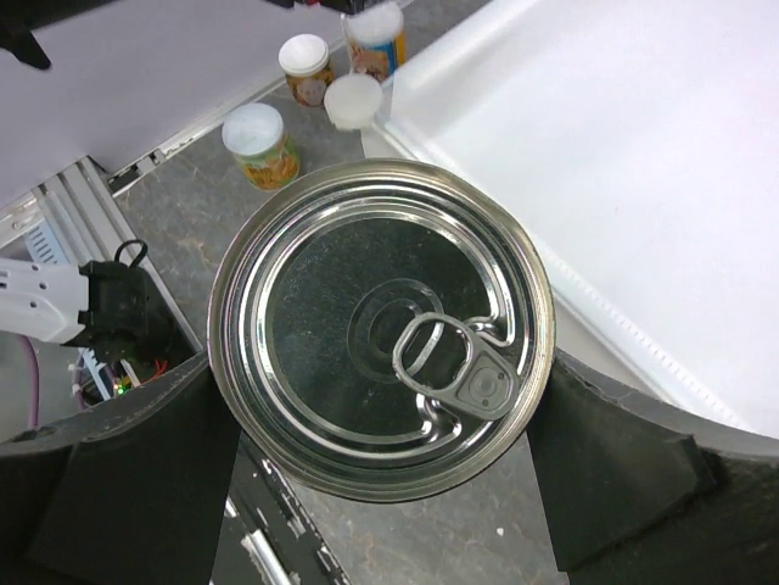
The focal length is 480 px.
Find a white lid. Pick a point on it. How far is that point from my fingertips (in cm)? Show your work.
Where the fingertips would meet: pixel (383, 347), depth ≈ 14.9 cm
White lid: pixel (304, 54), depth ≈ 61.7 cm
Ahead = object depth - fingertip depth = 61.7 - 14.9 = 46.8 cm
Right of the fingertips ≈ -10.8 cm
Down from the fingertips ≈ -33.0 cm
Straight-line distance = √(ahead² + right² + down²) = √(46.8² + (-10.8)² + (-33.0)²) = 58.3 cm
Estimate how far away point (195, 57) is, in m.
0.67
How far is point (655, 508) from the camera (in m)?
0.07
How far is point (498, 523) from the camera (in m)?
0.48
